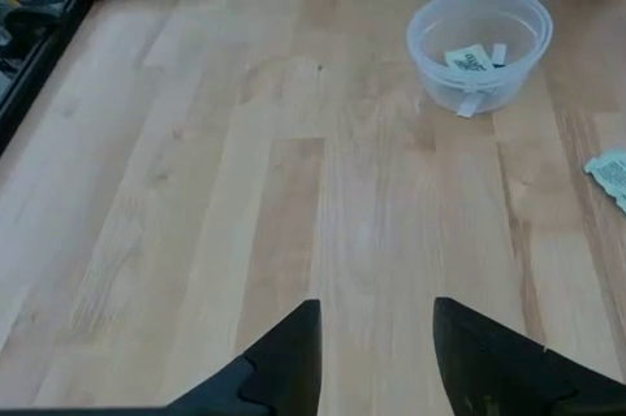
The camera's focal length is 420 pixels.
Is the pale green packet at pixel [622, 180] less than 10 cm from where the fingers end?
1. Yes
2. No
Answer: 2
